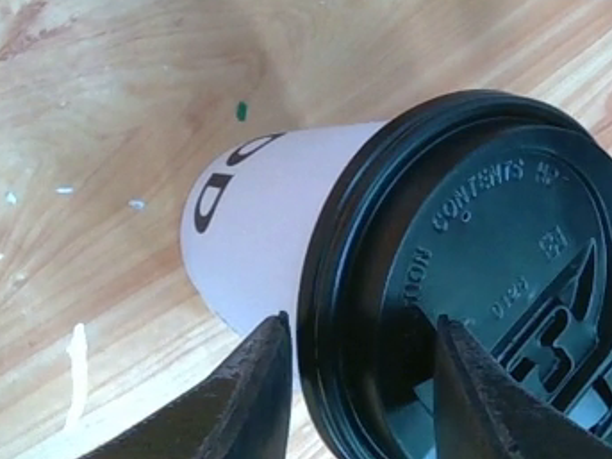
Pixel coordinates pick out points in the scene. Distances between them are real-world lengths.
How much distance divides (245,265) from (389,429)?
0.210 feet

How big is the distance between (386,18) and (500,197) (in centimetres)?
13.7

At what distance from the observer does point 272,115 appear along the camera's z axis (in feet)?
0.829

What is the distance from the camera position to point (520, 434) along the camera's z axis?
8.8cm

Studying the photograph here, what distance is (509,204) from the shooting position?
0.151 metres

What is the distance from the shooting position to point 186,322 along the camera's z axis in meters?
0.248

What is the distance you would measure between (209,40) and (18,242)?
0.081m

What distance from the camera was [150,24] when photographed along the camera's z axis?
0.229 metres

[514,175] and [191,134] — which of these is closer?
[514,175]

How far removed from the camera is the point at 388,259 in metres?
0.139

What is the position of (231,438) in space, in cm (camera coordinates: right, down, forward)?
(-0.8, 2.4, 8.9)

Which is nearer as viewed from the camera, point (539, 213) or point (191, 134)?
point (539, 213)

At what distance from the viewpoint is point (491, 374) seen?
0.111 meters

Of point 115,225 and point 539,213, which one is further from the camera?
point 115,225

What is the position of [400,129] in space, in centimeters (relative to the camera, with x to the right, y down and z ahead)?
(1.8, -1.9, 14.8)

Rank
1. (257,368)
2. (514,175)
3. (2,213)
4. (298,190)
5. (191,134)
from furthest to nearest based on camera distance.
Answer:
(191,134), (2,213), (298,190), (514,175), (257,368)

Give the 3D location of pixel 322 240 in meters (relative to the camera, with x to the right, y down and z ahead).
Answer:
(0.003, 0.002, 0.144)

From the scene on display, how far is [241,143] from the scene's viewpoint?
0.816 ft

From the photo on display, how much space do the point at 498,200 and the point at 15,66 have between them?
5.39 inches

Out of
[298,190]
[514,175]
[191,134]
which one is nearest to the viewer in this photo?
[514,175]

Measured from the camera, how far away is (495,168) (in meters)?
0.148

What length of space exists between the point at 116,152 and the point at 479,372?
14.9 centimetres

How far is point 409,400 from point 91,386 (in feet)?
0.409
